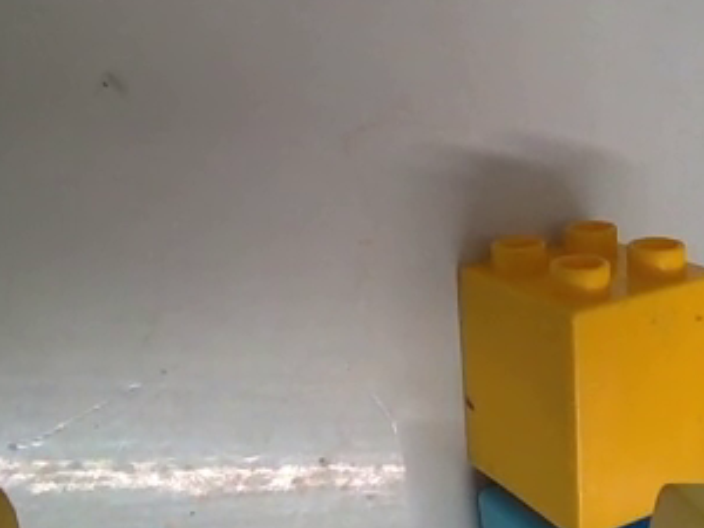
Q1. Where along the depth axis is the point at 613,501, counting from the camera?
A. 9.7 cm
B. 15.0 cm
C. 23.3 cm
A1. B. 15.0 cm

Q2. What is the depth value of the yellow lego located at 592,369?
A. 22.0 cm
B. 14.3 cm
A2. B. 14.3 cm

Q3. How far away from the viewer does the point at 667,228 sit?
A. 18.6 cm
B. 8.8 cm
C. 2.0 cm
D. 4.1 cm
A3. A. 18.6 cm

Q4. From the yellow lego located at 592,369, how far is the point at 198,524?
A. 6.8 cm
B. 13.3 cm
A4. A. 6.8 cm

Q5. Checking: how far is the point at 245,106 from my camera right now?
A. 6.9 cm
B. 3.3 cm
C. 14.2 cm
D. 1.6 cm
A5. C. 14.2 cm

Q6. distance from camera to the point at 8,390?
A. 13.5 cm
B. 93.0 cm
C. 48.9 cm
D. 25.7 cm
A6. A. 13.5 cm

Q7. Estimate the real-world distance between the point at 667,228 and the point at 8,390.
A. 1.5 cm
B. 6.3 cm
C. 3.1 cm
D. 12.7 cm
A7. D. 12.7 cm

